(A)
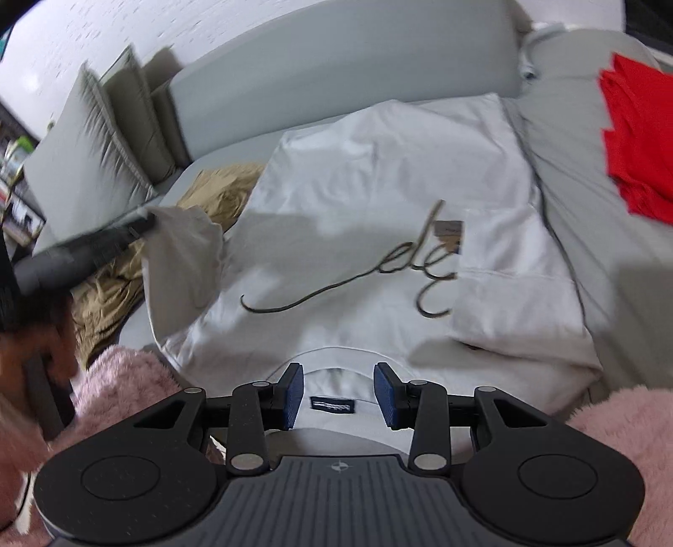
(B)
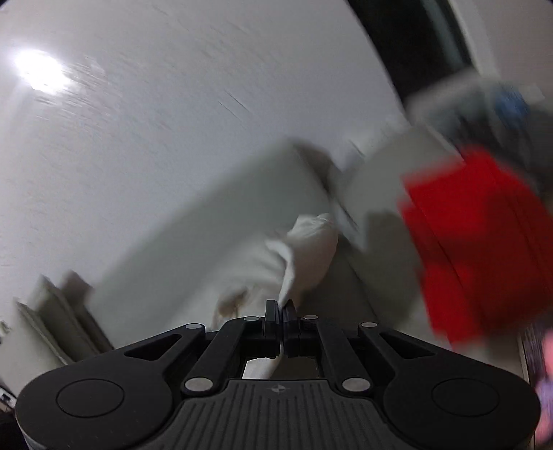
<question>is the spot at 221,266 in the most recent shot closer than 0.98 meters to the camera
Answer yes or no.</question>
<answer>Yes</answer>
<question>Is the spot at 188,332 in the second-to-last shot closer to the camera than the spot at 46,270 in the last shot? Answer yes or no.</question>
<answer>Yes</answer>
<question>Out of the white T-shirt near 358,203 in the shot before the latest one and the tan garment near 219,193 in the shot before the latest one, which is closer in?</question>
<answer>The white T-shirt</answer>
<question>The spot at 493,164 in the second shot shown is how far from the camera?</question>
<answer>0.318 meters</answer>
